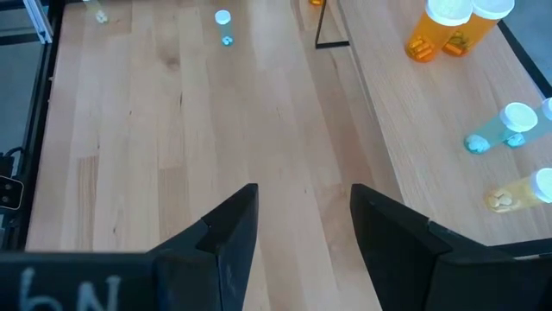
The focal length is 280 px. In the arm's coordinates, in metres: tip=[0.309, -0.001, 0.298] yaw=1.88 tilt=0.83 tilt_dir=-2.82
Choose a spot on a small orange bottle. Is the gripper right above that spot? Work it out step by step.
Small orange bottle: at (453, 13)
Where the gripper would land: (285, 267)
Error right in the picture ~ 0.175 m
Error up in the picture ~ 0.234 m
Picture right, in the arm's axes = (cos(yaw), sin(yaw)) = (cos(1.88), sin(1.88)) = (-0.304, 0.953)
Picture up, in the arm's axes = (-sin(yaw), cos(yaw)) = (-0.953, -0.304)
Move = error right * picture right + error up * picture up = 0.175 * (-0.304, 0.953) + 0.234 * (-0.953, -0.304) = (-0.276, 0.096) m
New position = tip + move = (0.309, -0.001) + (-0.276, 0.096) = (0.033, 0.095) m
Length of the move = sqrt((-0.276)**2 + 0.096**2) = 0.292 m
Lined up (within 0.02 m)? 0.292 >= 0.02, so no
